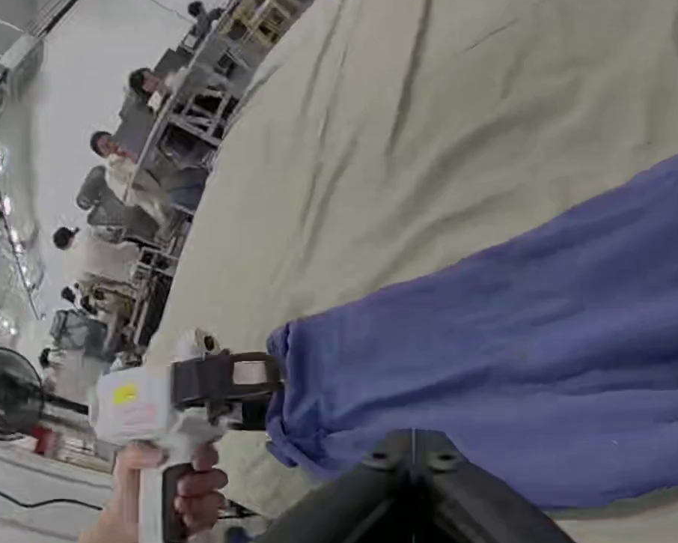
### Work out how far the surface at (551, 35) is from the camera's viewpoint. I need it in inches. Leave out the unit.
12.0

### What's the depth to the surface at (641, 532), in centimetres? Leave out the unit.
14.0

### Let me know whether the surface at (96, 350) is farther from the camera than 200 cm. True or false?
True.

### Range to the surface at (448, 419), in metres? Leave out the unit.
0.253

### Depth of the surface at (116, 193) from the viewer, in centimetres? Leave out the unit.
276.4

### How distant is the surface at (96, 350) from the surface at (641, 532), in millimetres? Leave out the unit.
5098

